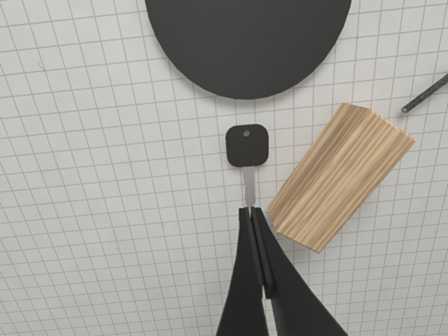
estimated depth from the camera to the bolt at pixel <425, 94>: 13.6 centimetres
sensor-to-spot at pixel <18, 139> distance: 14.5 centimetres
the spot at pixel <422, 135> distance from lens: 14.9 centimetres
